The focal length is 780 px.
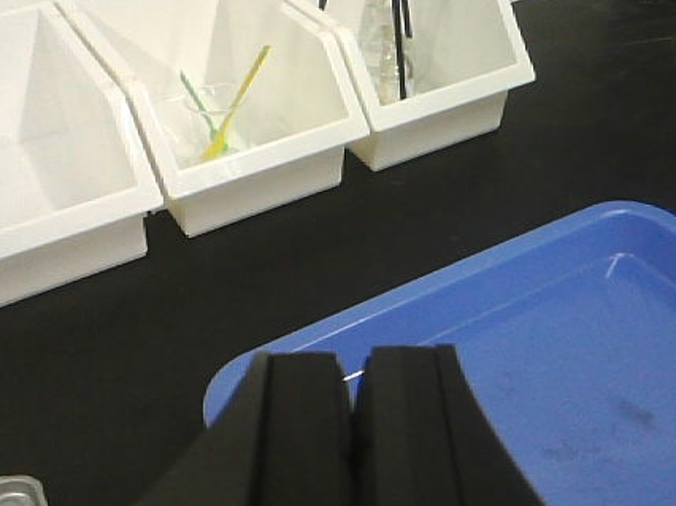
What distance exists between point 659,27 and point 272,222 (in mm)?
510

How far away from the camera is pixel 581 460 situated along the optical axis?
410 millimetres

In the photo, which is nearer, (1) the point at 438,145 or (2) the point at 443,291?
(2) the point at 443,291

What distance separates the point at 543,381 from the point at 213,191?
0.831ft

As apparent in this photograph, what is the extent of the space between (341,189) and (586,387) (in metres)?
0.247

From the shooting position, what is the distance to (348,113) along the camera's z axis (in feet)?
1.848

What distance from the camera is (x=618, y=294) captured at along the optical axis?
505 millimetres

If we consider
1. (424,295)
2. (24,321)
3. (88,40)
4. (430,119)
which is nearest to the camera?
(424,295)

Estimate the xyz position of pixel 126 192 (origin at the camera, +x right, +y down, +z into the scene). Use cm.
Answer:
(-13.5, -3.9, 50.2)

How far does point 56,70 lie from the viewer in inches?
24.21

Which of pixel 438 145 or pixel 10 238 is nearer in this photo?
pixel 10 238

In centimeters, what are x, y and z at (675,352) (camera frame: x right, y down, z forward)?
(19.9, 5.9, 46.5)

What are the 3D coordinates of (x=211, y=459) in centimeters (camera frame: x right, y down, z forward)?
(-1.4, 2.3, 9.0)

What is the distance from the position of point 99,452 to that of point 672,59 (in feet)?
2.106

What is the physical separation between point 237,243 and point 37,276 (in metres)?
0.133

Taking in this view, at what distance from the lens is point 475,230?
0.564 m

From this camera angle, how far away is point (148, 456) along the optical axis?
42.6 cm

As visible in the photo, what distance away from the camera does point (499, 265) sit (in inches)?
19.15

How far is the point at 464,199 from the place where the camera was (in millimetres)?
595

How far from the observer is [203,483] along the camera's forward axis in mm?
86

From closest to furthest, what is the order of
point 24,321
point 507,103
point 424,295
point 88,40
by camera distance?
point 424,295 → point 24,321 → point 88,40 → point 507,103

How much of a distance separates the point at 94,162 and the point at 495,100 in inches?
12.70

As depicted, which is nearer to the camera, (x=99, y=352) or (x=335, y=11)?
(x=99, y=352)
